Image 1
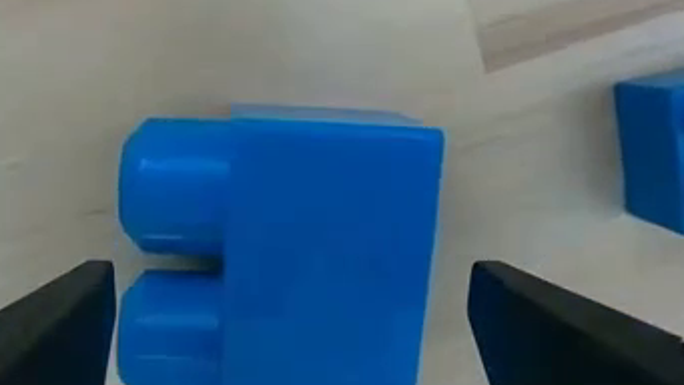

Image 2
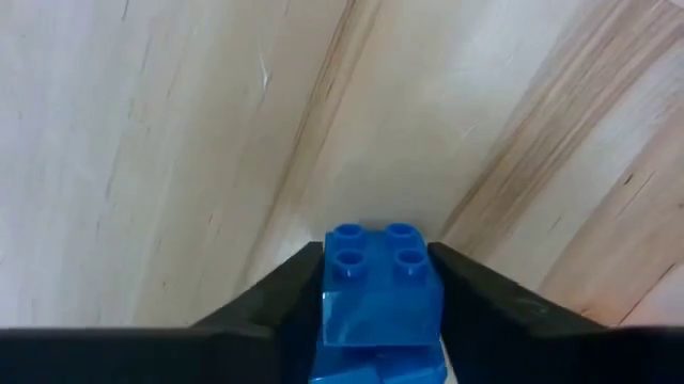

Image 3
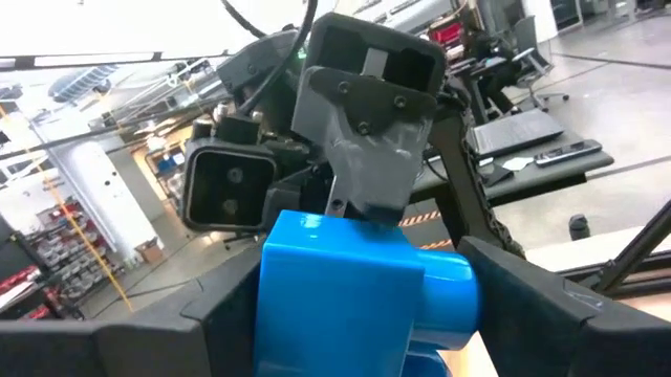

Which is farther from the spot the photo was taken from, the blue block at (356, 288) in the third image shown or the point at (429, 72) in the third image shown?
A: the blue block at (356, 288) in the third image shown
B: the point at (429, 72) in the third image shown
B
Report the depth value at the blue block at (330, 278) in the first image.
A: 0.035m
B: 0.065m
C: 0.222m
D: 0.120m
D
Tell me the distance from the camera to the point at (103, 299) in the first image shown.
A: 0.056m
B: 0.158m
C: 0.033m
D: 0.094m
D
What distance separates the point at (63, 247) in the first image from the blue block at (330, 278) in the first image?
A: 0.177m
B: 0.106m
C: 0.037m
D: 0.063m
D
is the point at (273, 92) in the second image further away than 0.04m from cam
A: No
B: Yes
B
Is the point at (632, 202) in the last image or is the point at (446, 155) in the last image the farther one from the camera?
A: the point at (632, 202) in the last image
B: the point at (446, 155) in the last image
A
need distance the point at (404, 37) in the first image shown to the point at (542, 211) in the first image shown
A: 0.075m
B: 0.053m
B
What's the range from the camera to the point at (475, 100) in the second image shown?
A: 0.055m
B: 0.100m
B
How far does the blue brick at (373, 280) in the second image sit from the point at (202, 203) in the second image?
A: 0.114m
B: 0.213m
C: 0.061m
C
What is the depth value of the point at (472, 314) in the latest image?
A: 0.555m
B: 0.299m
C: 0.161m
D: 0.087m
D
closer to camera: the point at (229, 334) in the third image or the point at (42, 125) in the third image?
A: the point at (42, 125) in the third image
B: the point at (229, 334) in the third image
B
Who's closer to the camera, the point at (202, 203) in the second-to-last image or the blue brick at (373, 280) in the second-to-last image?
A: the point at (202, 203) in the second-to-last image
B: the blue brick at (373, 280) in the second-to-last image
B
